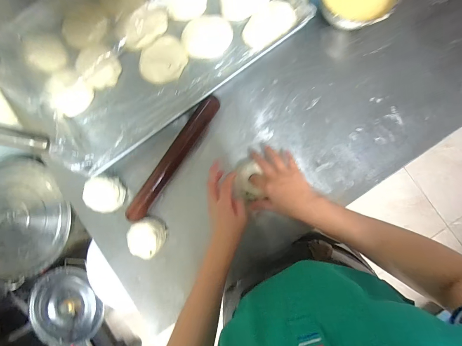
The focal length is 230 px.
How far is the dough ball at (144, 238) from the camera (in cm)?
48.4
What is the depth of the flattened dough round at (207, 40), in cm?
53.2
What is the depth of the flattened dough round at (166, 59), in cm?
51.8
